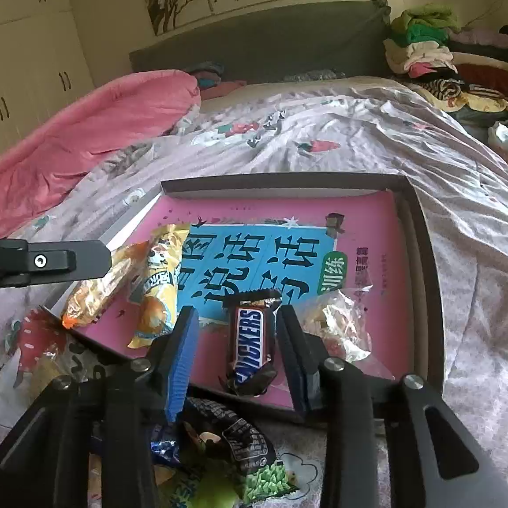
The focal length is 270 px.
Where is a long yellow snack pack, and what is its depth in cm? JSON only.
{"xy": [158, 313], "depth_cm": 17.5}
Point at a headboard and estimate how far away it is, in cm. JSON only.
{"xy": [268, 45], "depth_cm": 160.9}
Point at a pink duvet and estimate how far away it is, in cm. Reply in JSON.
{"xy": [133, 108], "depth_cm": 77.1}
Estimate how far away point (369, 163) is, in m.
0.345
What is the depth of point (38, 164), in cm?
57.3
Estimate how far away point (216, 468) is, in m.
0.085
